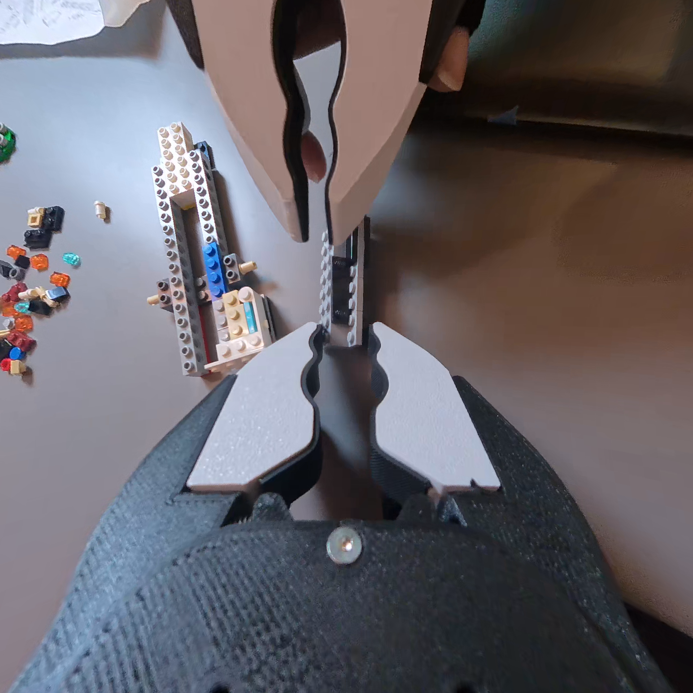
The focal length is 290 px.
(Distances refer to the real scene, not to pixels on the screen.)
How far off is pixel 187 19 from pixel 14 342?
0.696ft

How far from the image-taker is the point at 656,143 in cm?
13.9

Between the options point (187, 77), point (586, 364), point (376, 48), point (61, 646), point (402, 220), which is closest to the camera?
point (61, 646)

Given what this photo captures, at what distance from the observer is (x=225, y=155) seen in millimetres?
182

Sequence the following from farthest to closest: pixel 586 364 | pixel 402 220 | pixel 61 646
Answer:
pixel 402 220
pixel 586 364
pixel 61 646

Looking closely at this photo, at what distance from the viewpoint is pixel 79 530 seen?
157 mm

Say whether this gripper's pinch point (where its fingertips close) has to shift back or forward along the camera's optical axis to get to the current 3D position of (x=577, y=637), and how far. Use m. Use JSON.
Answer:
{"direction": "back", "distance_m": 0.104}

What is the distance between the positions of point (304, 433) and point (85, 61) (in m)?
0.332

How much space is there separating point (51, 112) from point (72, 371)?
19.9cm

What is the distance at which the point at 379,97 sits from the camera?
0.274 ft

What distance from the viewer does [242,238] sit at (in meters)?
0.170

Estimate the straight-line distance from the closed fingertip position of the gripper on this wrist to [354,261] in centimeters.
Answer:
3.2

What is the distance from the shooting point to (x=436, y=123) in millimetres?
160

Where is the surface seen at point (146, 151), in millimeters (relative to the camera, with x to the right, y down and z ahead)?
(-133, -130, 194)

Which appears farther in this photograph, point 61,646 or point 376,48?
point 376,48

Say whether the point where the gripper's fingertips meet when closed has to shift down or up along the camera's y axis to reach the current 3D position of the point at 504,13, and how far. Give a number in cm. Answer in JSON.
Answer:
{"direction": "up", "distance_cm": 16.1}

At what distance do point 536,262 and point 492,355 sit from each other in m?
0.050

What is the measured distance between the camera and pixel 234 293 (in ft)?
0.471

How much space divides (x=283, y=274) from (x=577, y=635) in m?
0.160

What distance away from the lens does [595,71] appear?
0.136 m

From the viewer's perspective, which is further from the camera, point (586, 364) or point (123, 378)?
point (123, 378)

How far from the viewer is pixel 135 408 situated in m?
0.164

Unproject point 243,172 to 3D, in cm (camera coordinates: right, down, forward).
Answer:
(-6.3, -10.6, 17.8)

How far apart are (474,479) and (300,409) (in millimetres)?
46

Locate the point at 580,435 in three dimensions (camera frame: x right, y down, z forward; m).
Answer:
(0.101, 0.038, 0.125)

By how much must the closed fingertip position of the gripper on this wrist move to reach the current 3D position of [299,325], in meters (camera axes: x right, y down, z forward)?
(-0.025, -0.002, 0.011)

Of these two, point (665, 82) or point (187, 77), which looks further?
point (187, 77)
